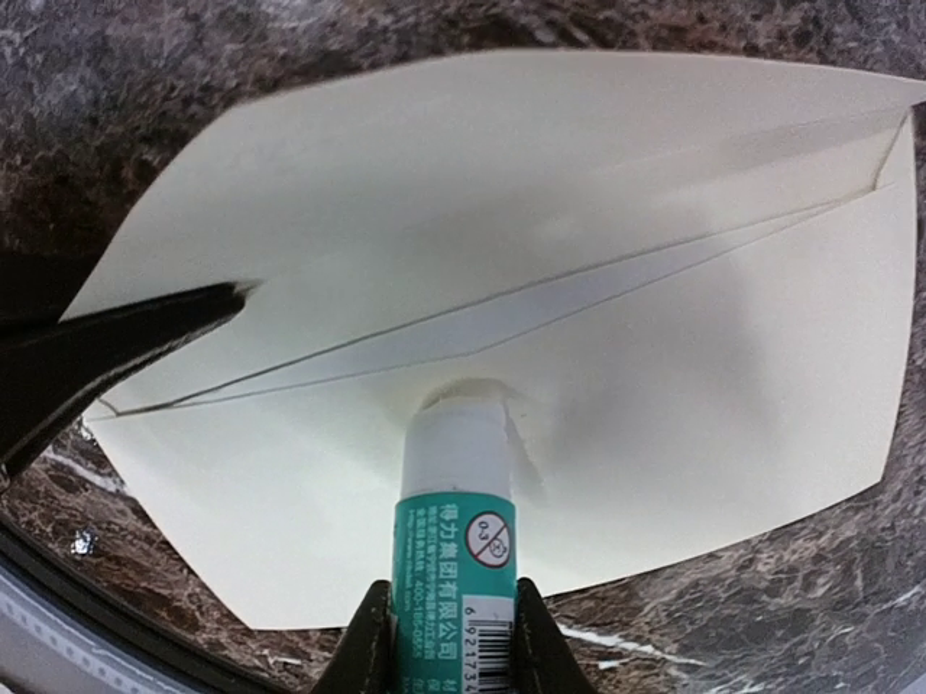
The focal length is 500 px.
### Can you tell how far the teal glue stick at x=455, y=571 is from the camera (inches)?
Roughly 2.9 inches

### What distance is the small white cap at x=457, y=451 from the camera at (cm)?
Roughly 8.8 centimetres

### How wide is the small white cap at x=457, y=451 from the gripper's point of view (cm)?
Roughly 2.0 centimetres

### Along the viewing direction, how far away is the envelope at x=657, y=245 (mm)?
Roughly 89 millimetres

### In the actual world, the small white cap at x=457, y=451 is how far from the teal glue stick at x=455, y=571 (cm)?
Roughly 2.2 centimetres

